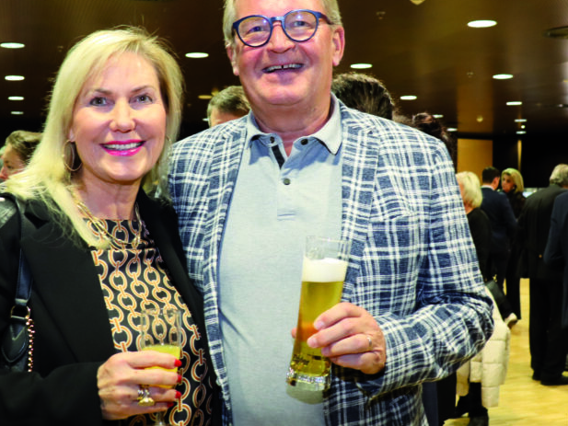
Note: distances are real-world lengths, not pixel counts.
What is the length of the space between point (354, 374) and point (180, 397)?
351 mm

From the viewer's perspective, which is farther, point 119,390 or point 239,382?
point 239,382

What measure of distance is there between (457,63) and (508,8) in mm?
2965

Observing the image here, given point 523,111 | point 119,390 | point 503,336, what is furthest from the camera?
point 523,111

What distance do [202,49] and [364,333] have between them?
26.4 ft

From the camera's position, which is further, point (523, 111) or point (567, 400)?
point (523, 111)

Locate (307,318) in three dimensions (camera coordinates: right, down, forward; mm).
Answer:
(40, 186, 1301)

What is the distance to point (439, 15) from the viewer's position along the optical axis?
23.2ft

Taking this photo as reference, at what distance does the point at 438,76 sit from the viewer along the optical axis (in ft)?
35.8

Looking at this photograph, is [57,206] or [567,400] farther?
[567,400]

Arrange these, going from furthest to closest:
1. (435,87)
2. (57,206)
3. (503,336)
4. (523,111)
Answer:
1. (523,111)
2. (435,87)
3. (503,336)
4. (57,206)

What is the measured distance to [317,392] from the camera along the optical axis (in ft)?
4.87

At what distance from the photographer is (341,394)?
151 centimetres

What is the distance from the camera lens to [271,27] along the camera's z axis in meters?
1.63

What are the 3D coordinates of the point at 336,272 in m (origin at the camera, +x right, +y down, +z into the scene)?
(0.09, 0.10, 1.30)

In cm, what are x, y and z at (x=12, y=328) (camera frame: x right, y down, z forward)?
(-50, 21, 135)

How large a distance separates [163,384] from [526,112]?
16033 mm

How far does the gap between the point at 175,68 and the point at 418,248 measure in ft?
2.23

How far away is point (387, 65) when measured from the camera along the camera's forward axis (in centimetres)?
986

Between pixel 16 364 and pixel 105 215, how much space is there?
1.21 feet

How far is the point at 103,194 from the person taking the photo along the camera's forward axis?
62.2 inches

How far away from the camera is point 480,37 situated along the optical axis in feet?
26.6

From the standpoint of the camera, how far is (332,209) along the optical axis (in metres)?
1.62
